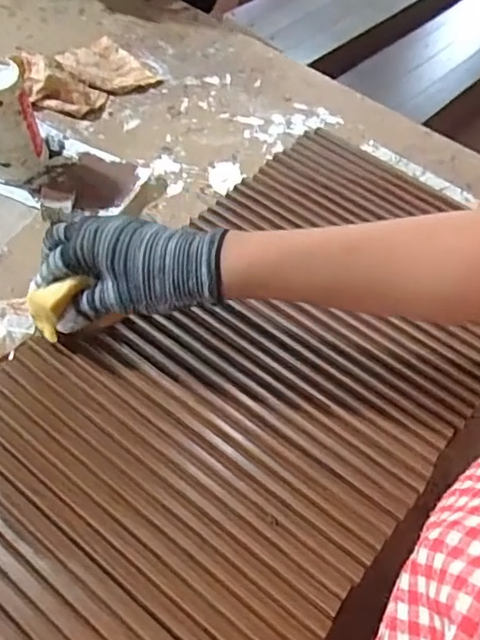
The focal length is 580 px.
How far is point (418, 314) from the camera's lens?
0.38 meters

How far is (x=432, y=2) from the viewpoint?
2069 millimetres

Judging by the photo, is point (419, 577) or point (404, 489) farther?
point (404, 489)

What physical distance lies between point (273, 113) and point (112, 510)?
0.63m

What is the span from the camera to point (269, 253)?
0.39m

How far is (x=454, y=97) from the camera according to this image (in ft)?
6.35

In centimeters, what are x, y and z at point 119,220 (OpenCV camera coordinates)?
(-8.8, -7.2, 41.8)

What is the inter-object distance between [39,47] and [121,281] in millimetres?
653

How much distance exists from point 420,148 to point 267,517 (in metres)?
0.62

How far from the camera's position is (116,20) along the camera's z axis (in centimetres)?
92.2

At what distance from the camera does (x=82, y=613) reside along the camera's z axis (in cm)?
35.1

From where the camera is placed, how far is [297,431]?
17.19 inches

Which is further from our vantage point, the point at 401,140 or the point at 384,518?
the point at 401,140

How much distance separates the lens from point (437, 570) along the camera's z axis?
19.6 centimetres

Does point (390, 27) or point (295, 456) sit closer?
point (295, 456)

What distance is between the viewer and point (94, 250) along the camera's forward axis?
400 millimetres

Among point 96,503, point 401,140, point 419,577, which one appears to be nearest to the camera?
point 419,577

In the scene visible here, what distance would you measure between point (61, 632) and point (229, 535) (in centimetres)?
11.6

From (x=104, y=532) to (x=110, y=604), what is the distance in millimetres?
43

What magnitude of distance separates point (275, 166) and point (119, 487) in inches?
14.60

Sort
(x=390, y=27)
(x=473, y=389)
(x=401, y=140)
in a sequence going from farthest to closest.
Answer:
(x=390, y=27)
(x=401, y=140)
(x=473, y=389)

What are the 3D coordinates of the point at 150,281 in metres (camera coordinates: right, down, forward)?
(-0.062, -0.027, 0.398)

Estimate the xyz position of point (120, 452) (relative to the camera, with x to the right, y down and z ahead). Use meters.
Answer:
(-0.085, 0.095, 0.413)
